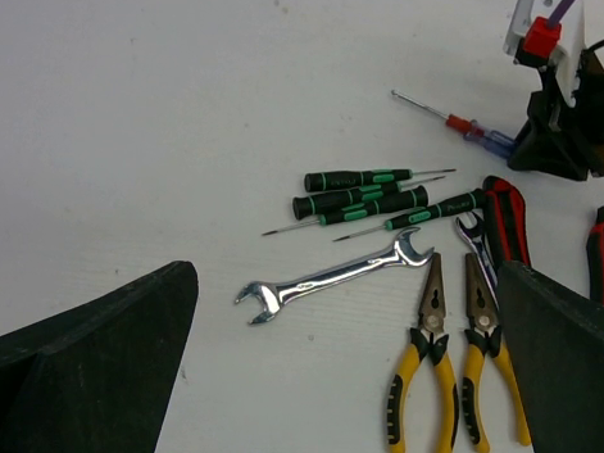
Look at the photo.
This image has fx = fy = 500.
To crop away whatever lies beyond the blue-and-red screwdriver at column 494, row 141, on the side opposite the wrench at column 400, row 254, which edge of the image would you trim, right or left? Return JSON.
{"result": "right"}
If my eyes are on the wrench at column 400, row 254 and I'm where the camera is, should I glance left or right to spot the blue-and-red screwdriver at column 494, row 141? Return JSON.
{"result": "right"}
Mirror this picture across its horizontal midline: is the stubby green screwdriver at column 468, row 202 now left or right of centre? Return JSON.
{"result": "right"}
